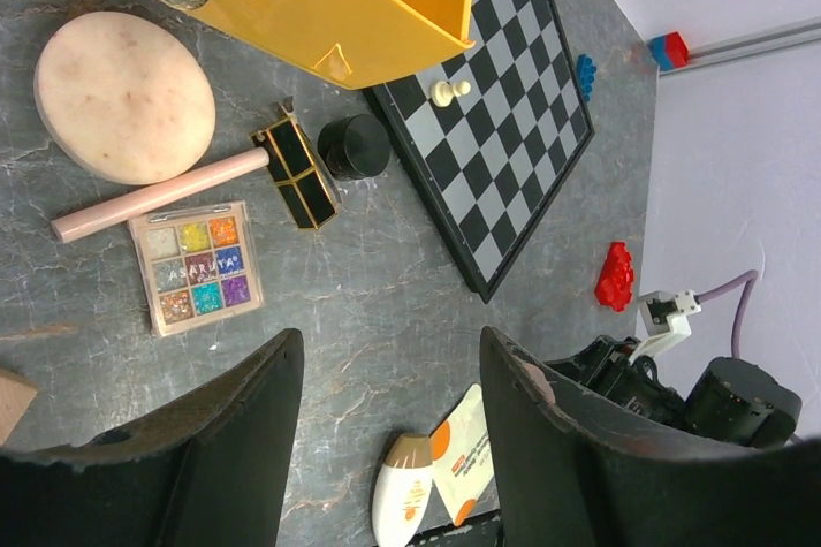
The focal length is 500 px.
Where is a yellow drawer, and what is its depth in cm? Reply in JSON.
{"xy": [362, 39], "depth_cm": 20.9}
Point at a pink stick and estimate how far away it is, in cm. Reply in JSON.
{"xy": [88, 221], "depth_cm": 25.5}
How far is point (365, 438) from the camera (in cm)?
41.1
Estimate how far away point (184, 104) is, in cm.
28.5
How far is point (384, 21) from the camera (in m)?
0.194
